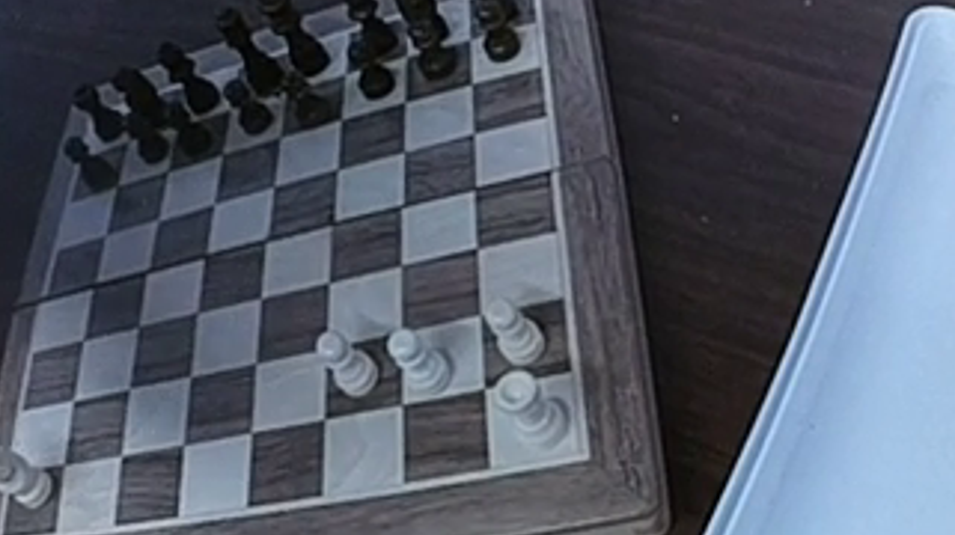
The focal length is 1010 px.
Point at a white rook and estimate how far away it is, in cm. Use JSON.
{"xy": [539, 417], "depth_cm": 33.3}
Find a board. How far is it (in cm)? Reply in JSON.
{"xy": [221, 477], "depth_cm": 35.5}
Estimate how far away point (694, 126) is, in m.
0.416
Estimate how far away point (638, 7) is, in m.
0.464
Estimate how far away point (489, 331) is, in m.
0.358
